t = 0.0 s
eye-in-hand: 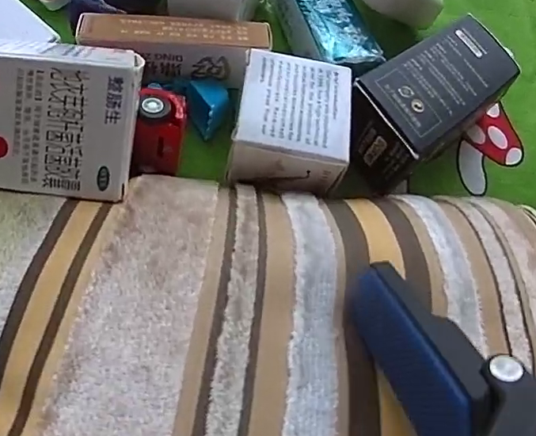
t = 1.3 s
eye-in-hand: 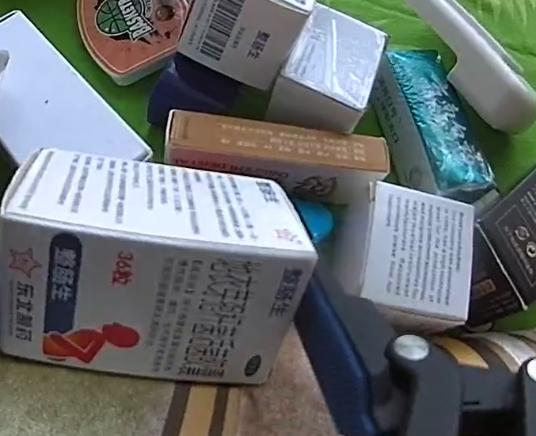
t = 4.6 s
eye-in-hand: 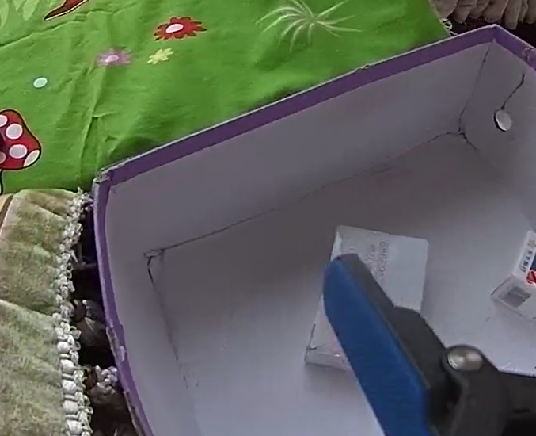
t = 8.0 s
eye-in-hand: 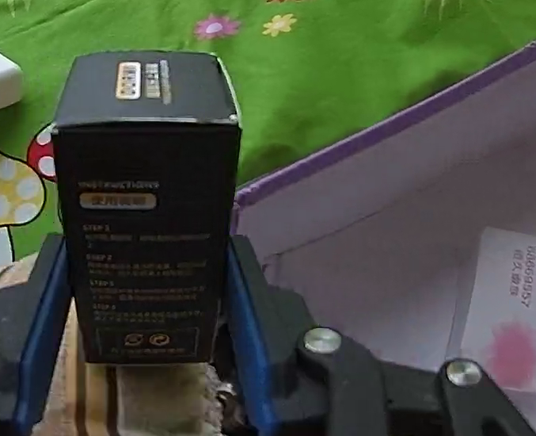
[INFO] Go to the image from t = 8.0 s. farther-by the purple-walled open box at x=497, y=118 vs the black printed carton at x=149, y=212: 0.157 metres
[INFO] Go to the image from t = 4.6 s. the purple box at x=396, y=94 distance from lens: 0.320 metres
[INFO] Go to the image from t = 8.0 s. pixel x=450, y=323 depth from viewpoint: 0.261 metres
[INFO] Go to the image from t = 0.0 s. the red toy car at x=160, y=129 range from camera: 0.169 metres
